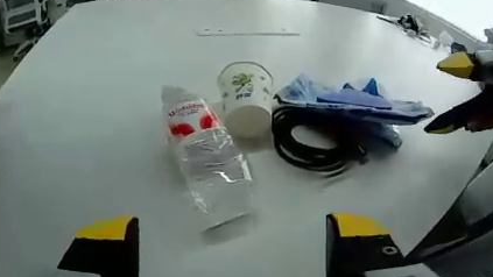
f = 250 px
Would the camera flash's light be stronger by the time it reached the white paper cup than at the thin strip? Answer: yes
Moving at the same steady speed straight from the camera, which could the gripper reach last, the thin strip or the white paper cup? Answer: the thin strip
If objects in the photo were listed from top to bottom, which of the thin strip or the white paper cup would come earlier? Answer: the thin strip
